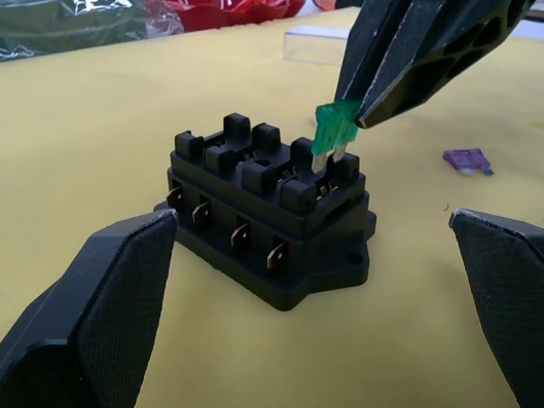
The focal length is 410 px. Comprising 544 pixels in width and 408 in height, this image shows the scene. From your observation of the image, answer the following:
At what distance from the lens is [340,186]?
0.433 feet

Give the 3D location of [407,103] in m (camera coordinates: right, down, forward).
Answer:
(0.038, -0.028, 0.110)

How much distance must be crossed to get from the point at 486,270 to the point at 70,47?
423mm

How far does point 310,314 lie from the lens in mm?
122

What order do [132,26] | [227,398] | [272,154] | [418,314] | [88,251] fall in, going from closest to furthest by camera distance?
[88,251]
[227,398]
[418,314]
[272,154]
[132,26]

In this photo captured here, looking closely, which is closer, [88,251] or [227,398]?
[88,251]

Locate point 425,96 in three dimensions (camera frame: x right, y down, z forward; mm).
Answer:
(42, -30, 109)

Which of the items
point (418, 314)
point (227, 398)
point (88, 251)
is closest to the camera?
point (88, 251)

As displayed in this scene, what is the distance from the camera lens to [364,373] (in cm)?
10.5

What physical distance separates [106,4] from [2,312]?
1.265ft

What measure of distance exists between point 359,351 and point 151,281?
0.060 meters

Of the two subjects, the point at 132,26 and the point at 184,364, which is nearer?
the point at 184,364

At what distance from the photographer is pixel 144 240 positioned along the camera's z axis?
81 millimetres

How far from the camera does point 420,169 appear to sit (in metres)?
0.196

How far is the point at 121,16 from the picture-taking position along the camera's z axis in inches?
16.57

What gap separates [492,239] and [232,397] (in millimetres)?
70

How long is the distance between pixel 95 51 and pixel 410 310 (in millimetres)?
389

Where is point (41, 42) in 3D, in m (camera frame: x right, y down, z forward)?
(-0.217, -0.152, 0.371)

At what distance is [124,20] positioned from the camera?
1.390 ft

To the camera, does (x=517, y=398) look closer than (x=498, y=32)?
Yes

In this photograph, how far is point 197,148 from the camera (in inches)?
5.88

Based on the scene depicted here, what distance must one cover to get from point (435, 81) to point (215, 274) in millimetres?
90

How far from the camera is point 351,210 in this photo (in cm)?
13.4
